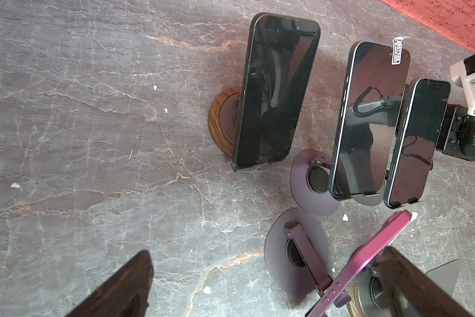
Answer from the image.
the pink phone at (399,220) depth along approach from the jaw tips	2.2 inches
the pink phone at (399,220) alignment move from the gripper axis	3.8 inches right, 1.5 inches down
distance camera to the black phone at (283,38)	7.9 inches
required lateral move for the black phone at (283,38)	right
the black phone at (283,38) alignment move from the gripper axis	0.7 inches right, 2.5 inches up
